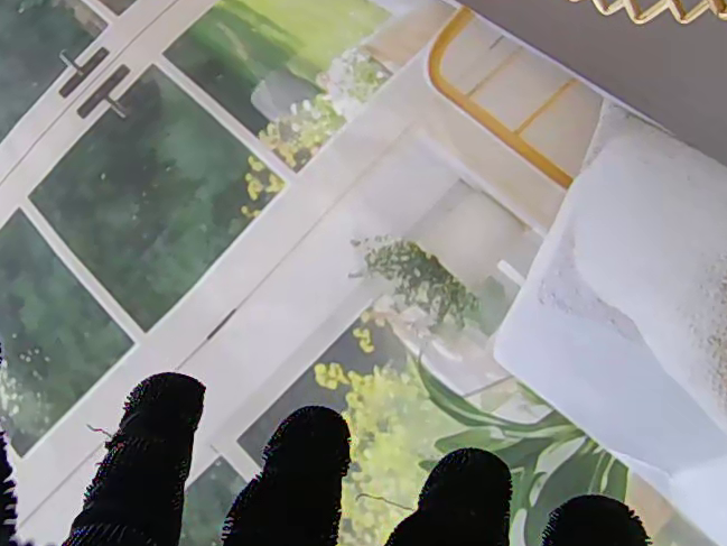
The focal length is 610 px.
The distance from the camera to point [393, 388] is 54 cm.
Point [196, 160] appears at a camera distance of 59 cm.
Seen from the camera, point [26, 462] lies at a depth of 57 cm.
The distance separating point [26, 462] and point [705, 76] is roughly 64 cm.
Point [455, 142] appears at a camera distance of 56 cm.
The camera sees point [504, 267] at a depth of 53 cm.
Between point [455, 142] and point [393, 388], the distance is 22 cm.
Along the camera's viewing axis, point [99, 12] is 64 cm out.
